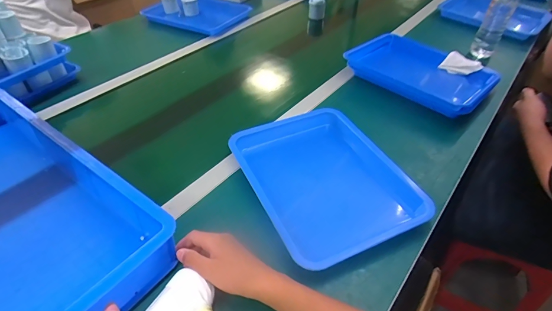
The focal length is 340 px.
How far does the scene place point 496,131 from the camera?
87.0cm

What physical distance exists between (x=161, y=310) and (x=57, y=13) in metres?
1.267

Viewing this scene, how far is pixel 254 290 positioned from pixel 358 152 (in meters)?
0.368

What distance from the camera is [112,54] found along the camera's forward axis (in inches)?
47.87

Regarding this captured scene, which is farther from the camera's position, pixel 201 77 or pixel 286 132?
pixel 201 77

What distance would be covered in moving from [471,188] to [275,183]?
0.513 meters

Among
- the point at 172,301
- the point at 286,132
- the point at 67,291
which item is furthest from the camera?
the point at 286,132

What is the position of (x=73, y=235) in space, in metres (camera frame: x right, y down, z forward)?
(-0.328, 0.130, 0.547)

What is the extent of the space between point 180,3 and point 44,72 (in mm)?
548

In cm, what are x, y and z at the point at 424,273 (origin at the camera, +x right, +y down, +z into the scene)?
(40.0, 31.8, 91.0)

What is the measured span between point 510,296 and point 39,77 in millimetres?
1661

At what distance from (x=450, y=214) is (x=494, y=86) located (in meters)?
0.337

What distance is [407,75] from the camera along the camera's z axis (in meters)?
1.019

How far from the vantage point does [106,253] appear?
524mm

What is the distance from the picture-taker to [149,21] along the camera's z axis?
1180mm

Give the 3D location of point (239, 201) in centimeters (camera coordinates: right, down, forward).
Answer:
(-6.4, 8.1, 59.8)

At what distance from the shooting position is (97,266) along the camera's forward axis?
0.509m

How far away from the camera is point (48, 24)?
1212 mm

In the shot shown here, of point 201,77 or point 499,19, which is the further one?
point 201,77

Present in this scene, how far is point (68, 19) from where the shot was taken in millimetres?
1290

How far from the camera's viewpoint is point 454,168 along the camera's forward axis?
2.207 feet

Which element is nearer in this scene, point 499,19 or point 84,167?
point 84,167

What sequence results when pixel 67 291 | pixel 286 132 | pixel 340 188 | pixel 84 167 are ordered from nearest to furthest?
1. pixel 67 291
2. pixel 84 167
3. pixel 340 188
4. pixel 286 132
